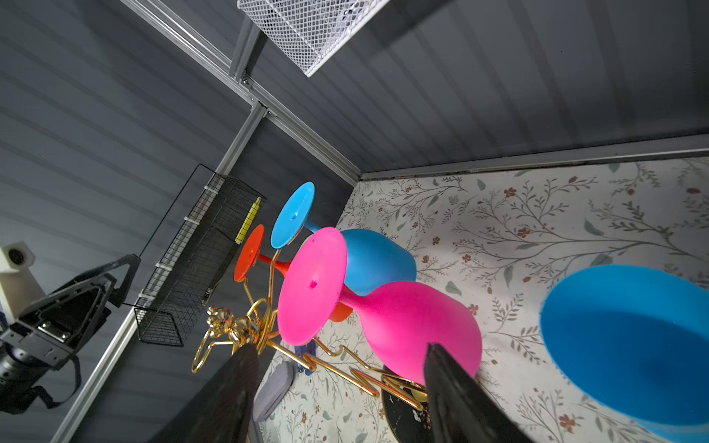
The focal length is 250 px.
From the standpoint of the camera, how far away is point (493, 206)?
1.407 feet

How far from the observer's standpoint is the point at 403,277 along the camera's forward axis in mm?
279

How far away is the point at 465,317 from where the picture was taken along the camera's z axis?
0.216 m

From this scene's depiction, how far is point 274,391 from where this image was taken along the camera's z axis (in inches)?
24.22

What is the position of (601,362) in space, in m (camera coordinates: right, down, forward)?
(0.194, 0.102, 0.185)

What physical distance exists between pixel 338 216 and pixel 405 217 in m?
0.351

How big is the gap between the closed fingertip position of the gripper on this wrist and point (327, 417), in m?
0.514

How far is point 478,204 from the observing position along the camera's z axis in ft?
1.492

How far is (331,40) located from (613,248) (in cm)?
39.3

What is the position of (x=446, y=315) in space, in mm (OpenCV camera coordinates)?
(84, 75, 200)

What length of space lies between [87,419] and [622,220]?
1.080 metres

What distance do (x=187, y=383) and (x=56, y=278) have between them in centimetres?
39.7

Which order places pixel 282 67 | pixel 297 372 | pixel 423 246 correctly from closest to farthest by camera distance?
pixel 423 246 < pixel 282 67 < pixel 297 372

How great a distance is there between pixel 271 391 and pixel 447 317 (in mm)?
601

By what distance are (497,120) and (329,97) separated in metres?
0.358

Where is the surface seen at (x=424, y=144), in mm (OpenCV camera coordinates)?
(193, -154, 574)

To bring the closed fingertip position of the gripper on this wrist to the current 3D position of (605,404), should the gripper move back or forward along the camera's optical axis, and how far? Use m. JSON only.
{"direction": "forward", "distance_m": 0.047}

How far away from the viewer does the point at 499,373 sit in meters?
0.318

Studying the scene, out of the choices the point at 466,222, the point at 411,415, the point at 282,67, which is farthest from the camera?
the point at 282,67

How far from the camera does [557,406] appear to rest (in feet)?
0.878

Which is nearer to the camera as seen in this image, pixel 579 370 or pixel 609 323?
pixel 579 370

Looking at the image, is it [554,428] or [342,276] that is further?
[554,428]

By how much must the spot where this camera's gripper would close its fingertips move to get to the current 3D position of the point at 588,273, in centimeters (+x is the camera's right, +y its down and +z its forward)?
(17.4, -1.3, 7.9)

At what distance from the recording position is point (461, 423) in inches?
2.91

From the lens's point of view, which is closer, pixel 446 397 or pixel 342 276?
pixel 446 397

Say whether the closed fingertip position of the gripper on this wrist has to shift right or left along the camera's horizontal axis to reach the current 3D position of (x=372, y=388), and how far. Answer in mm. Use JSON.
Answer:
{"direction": "right", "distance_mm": 35}

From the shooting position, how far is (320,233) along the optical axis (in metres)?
0.186
